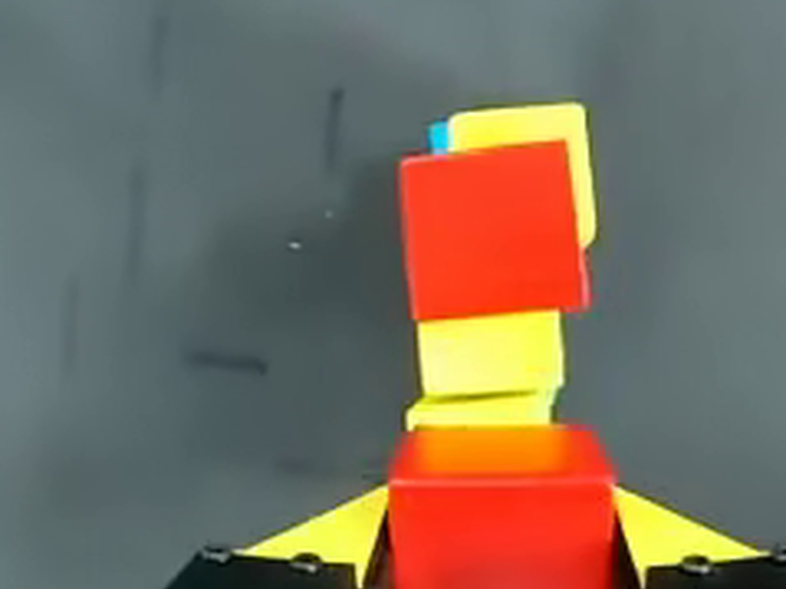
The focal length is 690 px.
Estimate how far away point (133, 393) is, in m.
0.246
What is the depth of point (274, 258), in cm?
24.5
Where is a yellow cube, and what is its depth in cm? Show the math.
Position in the image: (501, 353)
Opposite edges: (418, 360), (559, 349)
Size in pixels = √((559 − 418)² + (360 − 349)²) = 141 px
Physical size ≈ 3.1 cm
Distance from the camera = focal length × physical size / size in pixels = 690 × 3.1 / 141 = 15.2 cm
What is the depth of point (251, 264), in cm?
24.6
